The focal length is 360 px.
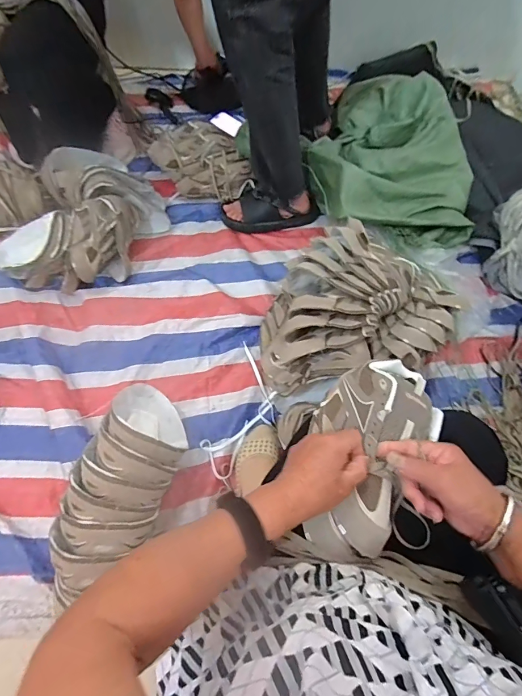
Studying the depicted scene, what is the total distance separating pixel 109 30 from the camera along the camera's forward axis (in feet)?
4.25

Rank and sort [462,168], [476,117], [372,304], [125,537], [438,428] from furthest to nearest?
[476,117]
[462,168]
[372,304]
[125,537]
[438,428]

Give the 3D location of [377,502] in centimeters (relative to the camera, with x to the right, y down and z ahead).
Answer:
(12.8, 17.0, 40.0)

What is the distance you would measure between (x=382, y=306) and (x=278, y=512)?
1.833 feet

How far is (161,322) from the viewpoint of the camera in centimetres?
94.6

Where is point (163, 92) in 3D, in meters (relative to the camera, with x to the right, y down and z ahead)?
(-0.368, -0.961, 1.365)

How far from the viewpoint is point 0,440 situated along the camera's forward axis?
0.84 metres

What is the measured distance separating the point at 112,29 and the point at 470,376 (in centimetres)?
165.6

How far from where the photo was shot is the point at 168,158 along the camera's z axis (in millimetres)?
1124

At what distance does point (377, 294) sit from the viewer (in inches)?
30.28

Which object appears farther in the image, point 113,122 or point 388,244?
point 113,122

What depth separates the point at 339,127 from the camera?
4.147 ft

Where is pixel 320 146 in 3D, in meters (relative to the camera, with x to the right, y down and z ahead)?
(0.174, -0.592, 1.065)

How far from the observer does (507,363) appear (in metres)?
0.97

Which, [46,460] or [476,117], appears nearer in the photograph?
[46,460]

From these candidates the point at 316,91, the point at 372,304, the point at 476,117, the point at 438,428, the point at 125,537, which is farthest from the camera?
the point at 476,117

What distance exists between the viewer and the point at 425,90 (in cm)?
109.8

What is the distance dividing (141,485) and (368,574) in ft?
1.42

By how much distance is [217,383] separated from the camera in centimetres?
92.3

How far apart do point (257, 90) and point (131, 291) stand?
58.9cm

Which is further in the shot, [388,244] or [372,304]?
[388,244]

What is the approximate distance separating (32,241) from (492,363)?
50.42 inches

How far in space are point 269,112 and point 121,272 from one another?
0.57m
